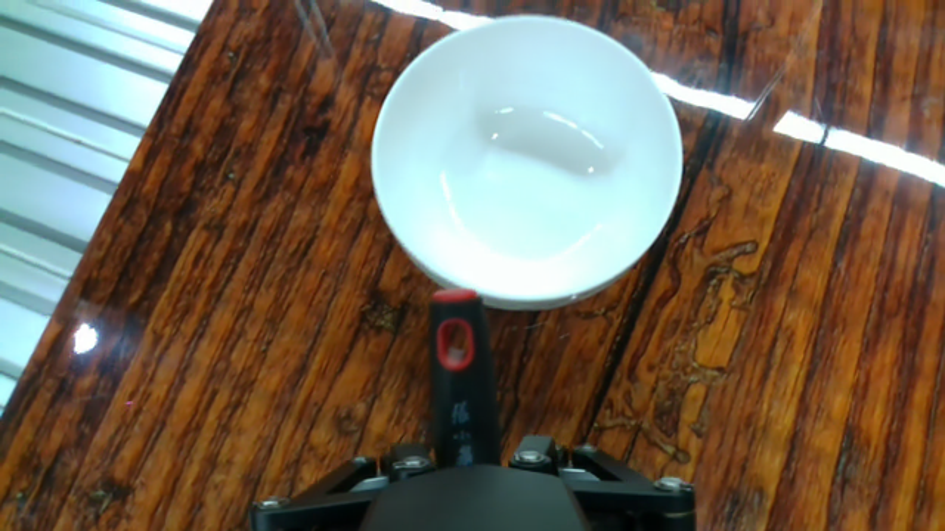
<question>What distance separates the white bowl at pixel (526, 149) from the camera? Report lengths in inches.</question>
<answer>15.6</answer>
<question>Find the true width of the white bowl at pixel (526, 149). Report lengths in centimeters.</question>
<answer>15.3</answer>
